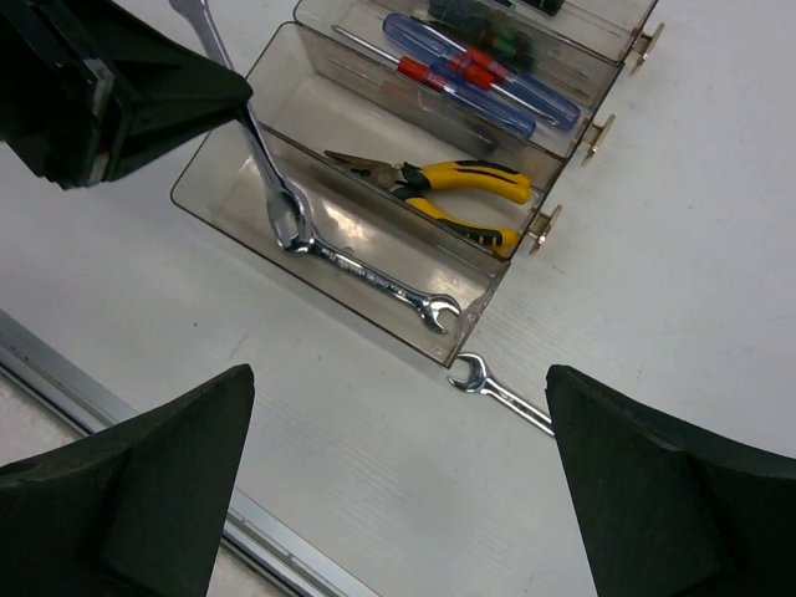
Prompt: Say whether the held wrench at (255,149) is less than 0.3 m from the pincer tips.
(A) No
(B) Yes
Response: B

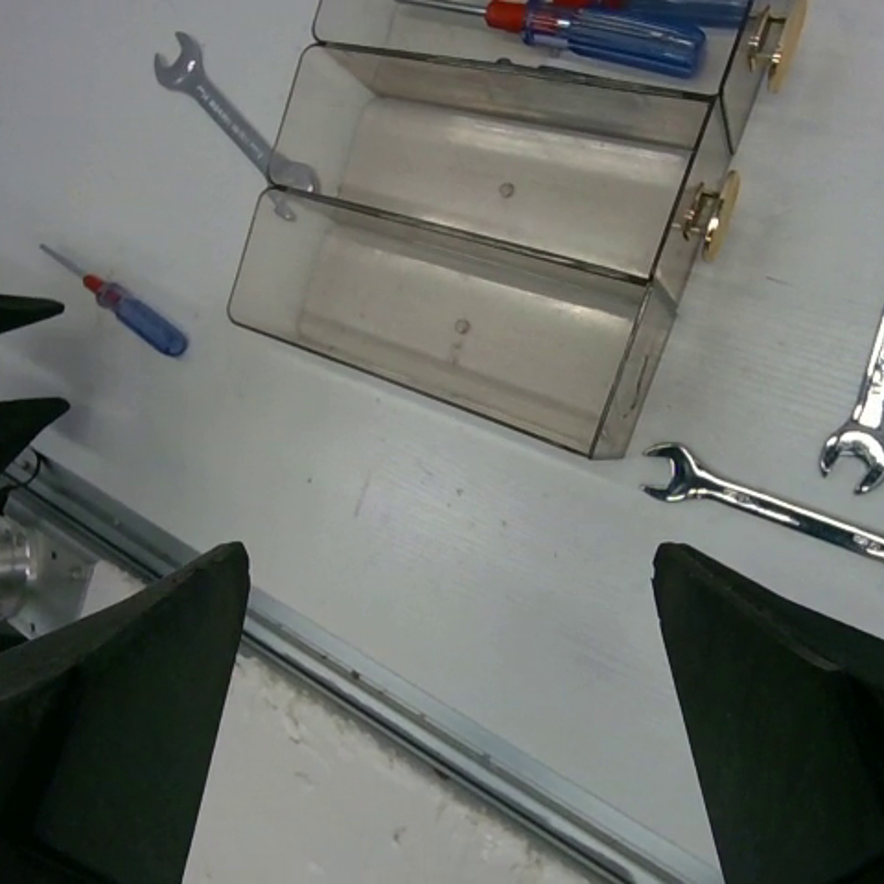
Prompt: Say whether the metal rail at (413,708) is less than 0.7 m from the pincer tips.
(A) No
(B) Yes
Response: B

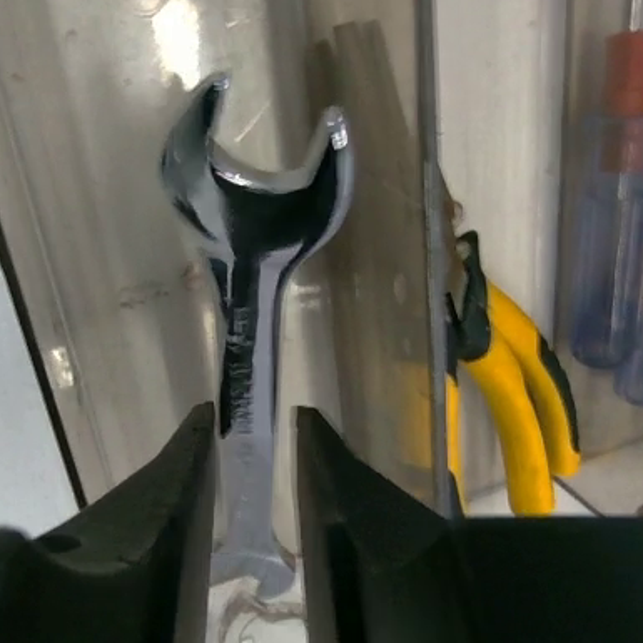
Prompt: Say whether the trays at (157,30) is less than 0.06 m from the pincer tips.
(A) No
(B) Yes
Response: A

